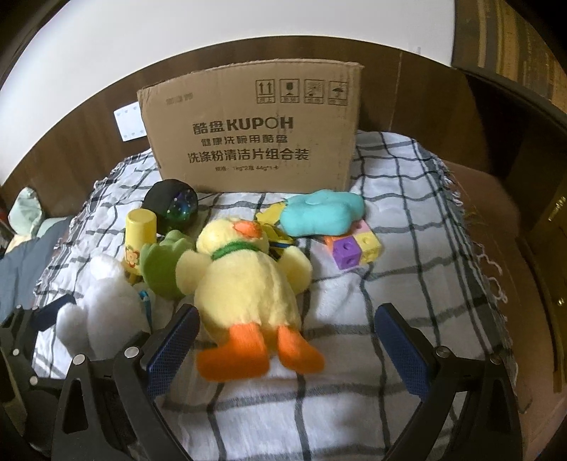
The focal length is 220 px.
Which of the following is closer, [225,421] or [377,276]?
[225,421]

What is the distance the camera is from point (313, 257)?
0.191 meters

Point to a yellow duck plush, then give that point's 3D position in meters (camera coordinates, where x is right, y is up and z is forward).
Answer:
(248, 280), at (-0.020, -0.020, 0.115)

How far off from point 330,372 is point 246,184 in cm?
20.7

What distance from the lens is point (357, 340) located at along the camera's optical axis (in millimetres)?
142

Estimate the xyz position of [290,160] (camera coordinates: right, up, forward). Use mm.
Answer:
(5, 86, 214)

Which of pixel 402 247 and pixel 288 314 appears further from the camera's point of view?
pixel 402 247

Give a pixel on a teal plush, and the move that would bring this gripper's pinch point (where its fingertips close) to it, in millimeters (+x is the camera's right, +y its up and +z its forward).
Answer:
(318,215), offset (26, 60, 45)

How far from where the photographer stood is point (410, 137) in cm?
34.4

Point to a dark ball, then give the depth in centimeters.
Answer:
(172, 206), 18.5 centimeters

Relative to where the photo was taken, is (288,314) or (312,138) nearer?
(288,314)

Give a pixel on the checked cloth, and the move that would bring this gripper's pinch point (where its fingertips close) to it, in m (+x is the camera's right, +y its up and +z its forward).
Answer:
(407, 199), offset (0.148, 0.091, 0.105)

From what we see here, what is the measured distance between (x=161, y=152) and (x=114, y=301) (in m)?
0.176

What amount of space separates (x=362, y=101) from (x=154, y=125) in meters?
0.332

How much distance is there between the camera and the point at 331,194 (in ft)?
0.632

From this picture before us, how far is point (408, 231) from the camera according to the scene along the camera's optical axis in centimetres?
20.5

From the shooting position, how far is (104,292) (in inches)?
4.70

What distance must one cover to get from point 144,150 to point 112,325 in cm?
45.7

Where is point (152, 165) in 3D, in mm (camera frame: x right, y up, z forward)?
(-244, 144, 327)

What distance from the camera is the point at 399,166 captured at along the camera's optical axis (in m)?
0.282

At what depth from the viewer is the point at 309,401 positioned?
11.3cm
